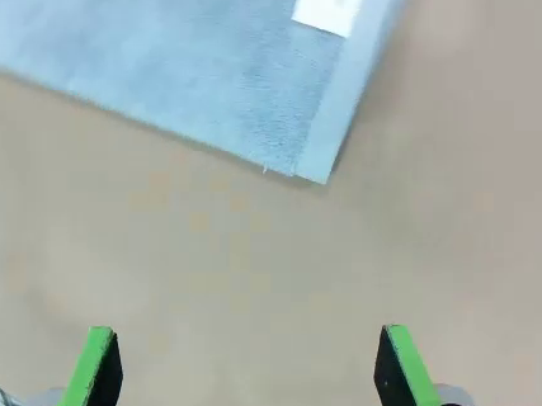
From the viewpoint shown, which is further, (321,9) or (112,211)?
(112,211)

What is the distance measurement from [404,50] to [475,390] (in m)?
0.242

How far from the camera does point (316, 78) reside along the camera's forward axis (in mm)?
259

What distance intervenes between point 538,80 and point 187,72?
214 mm

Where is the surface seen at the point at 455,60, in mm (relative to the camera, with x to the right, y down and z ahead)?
(108, -83, 245)

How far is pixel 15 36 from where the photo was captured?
279 mm

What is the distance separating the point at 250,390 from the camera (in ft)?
1.084

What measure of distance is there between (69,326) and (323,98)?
0.877ft

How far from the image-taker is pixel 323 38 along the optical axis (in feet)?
0.830

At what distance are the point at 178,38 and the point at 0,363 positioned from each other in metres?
0.350

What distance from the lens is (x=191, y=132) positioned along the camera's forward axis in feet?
0.919

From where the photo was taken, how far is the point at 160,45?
267mm

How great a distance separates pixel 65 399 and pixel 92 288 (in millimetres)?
247

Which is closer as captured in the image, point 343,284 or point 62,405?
point 62,405

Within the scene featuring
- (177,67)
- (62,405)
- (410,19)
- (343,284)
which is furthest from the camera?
(343,284)

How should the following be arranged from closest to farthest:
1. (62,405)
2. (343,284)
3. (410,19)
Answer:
(62,405) < (410,19) < (343,284)

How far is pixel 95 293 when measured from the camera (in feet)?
1.079

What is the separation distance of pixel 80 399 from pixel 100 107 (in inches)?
8.99

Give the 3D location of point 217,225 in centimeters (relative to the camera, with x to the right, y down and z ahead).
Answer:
(-3.4, 1.4, 29.7)

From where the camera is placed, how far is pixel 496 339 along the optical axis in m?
0.286

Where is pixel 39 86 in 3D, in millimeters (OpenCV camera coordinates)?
(-161, -84, 288)

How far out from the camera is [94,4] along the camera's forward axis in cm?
26.5

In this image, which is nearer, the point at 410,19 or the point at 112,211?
the point at 410,19
